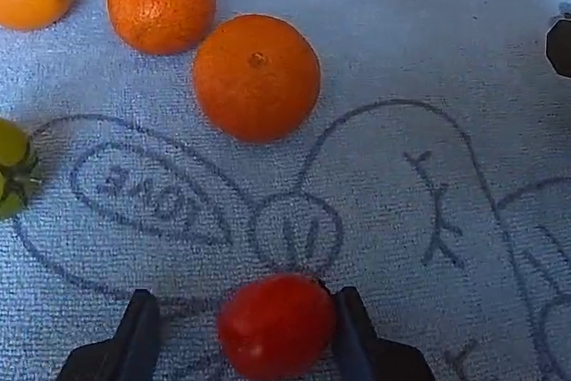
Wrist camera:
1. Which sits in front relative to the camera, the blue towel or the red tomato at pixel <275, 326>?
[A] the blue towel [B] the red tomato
[B]
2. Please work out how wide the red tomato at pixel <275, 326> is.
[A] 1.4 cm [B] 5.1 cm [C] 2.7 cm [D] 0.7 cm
[C]
